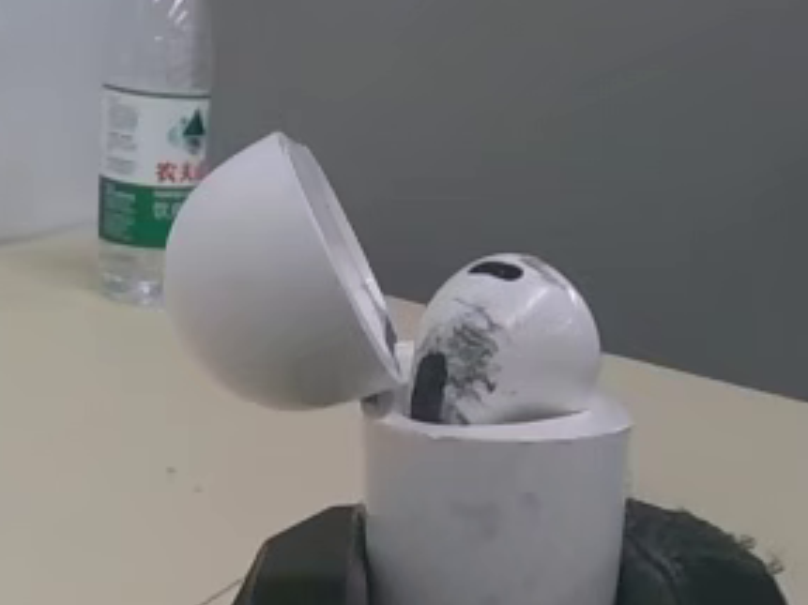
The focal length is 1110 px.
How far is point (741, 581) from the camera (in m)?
0.078
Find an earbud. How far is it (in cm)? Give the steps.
Position in the image: (508, 336)
Edge pixels: (418, 339), (598, 339)
Span in pixels = 598 - 418 = 180 px
Actual span ~ 1.3 cm
Depth = focal length * actual span / span in pixels = 1110 * 1.3 / 180 = 8.0 cm
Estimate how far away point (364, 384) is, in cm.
8.3
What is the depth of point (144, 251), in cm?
64.1
